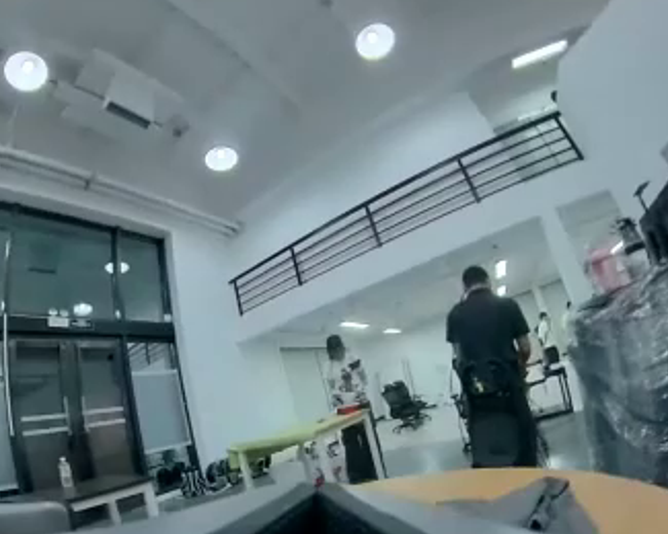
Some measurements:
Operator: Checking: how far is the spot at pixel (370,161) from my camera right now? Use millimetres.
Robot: 5106 millimetres
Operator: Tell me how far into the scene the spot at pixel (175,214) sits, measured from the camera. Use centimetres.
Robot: 544.7 centimetres
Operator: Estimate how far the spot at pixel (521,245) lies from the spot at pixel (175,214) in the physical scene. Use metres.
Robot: 5.764 metres
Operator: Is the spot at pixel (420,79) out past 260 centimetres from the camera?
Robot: yes
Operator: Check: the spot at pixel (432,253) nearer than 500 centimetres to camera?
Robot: yes
